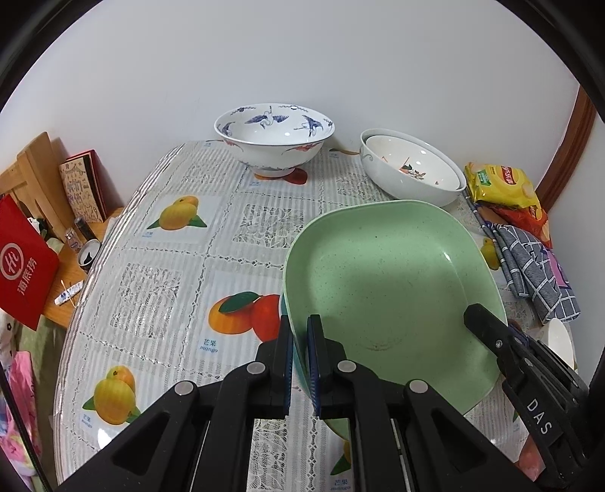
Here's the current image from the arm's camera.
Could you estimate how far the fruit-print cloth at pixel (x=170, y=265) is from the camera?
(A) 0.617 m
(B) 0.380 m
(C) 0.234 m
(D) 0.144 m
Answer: C
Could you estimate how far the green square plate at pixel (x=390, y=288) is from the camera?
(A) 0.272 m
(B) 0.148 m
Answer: B
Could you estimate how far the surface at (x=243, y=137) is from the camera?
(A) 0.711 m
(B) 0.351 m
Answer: B
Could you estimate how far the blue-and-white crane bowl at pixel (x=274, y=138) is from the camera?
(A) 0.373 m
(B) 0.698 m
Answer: A
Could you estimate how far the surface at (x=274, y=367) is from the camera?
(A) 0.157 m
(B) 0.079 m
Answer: B
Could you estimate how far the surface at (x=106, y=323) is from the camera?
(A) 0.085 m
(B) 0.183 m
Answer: B
